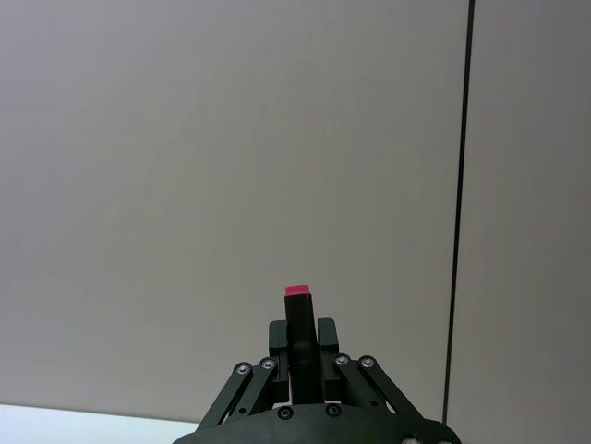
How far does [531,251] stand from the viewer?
29.9cm

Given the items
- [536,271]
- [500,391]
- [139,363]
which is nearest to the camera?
[536,271]

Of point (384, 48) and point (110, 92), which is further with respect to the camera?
point (110, 92)

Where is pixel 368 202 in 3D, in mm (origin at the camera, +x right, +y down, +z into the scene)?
(65, -17, 313)

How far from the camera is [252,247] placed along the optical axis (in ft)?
1.150

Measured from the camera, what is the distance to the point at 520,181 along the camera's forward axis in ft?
0.926

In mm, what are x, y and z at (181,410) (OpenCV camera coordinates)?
(-135, 227, 437)

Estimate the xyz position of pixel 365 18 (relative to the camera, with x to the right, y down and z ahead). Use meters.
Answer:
(0.053, -0.151, 0.267)

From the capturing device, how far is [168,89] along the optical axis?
1.035ft

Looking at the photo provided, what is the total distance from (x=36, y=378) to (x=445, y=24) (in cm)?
59.9

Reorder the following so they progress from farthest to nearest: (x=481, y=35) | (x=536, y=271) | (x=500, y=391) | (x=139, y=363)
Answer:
(x=139, y=363)
(x=500, y=391)
(x=536, y=271)
(x=481, y=35)

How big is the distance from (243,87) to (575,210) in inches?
11.11

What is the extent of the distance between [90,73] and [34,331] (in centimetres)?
32.5

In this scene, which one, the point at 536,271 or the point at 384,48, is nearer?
the point at 384,48

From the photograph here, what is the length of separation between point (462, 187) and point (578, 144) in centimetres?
8.4

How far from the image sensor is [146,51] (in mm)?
308

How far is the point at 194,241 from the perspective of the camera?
0.362 meters

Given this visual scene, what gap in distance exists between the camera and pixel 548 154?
271mm

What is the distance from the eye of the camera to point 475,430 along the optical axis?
0.368 m

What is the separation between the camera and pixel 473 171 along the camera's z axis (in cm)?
28.7

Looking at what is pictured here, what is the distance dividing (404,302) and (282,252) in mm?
123

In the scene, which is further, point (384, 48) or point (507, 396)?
point (507, 396)

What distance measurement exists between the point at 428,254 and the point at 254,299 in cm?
17.3
